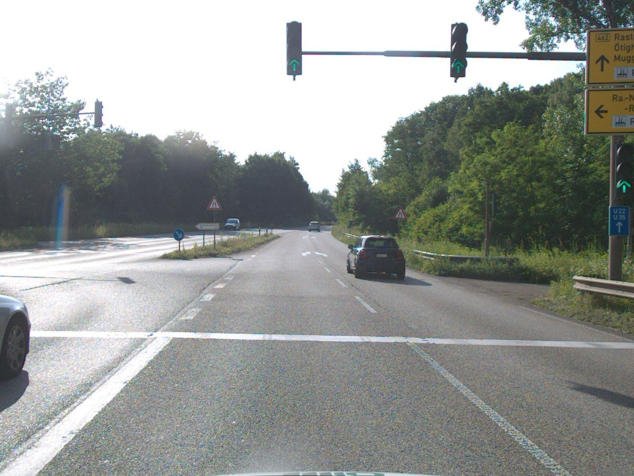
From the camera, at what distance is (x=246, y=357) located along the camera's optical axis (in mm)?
7824

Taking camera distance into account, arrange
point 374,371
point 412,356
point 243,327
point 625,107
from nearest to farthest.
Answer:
point 374,371, point 412,356, point 243,327, point 625,107

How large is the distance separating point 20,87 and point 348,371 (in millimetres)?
54766

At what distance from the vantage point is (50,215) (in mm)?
61107

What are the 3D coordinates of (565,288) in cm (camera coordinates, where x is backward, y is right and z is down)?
(-1588, 609, 117)

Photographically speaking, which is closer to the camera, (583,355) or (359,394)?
(359,394)

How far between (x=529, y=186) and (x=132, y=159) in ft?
169

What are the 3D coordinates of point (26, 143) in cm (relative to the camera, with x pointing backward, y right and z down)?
(-5304, -2440, -754)

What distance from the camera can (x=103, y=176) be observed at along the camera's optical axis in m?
68.2

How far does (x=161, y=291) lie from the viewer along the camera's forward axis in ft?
51.1

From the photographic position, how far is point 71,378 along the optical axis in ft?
21.8

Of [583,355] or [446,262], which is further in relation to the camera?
[446,262]

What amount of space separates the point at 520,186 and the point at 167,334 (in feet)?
112

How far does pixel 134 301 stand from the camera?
13541 millimetres

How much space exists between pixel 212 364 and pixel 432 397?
8.53 ft

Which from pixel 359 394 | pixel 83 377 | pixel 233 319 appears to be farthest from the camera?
pixel 233 319

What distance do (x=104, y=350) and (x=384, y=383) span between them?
3.68m

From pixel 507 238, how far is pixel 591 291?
25897mm

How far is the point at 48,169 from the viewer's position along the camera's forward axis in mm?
52652

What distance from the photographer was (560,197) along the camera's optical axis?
139ft

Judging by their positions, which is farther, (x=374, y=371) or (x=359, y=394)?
(x=374, y=371)

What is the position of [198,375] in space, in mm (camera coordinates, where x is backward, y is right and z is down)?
(-6756, -1259, 1391)

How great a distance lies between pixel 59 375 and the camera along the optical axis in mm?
6593
